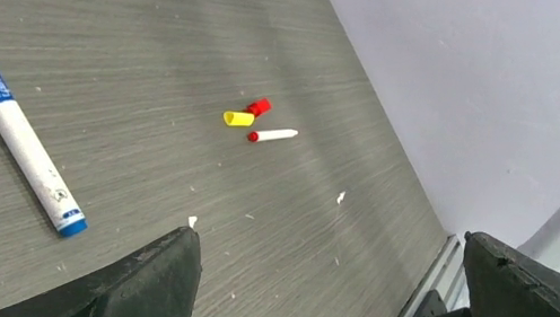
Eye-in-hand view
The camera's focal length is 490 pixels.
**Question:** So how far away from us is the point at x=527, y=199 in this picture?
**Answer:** Roughly 0.74 meters

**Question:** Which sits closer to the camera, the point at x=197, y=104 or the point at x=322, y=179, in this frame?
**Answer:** The point at x=197, y=104

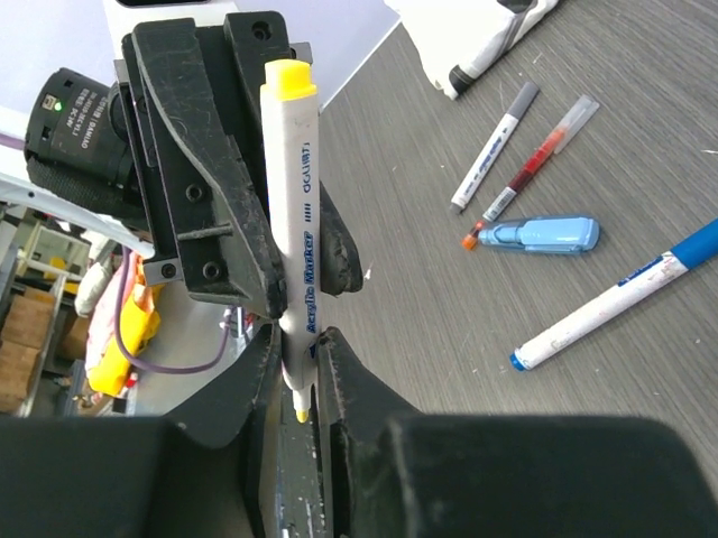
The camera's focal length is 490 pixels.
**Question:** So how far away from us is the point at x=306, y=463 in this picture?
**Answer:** Roughly 0.46 meters

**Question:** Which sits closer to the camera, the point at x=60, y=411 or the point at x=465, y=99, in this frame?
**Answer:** The point at x=465, y=99

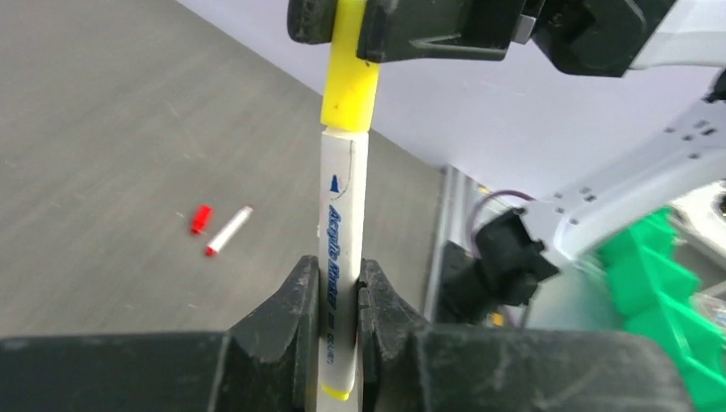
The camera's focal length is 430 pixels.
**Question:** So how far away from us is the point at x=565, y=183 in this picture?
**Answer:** Roughly 0.76 meters

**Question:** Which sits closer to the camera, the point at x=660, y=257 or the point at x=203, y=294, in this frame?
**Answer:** The point at x=203, y=294

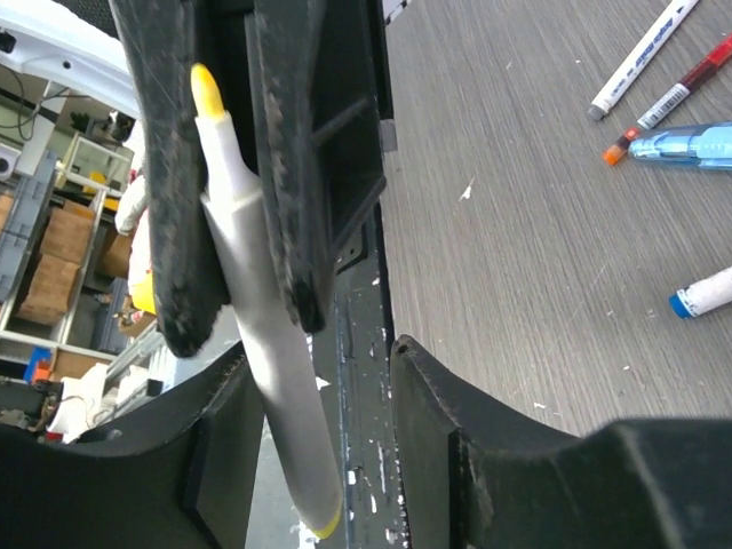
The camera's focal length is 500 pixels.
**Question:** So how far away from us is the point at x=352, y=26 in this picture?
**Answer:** Roughly 0.12 meters

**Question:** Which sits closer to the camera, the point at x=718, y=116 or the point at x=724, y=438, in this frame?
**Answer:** The point at x=724, y=438

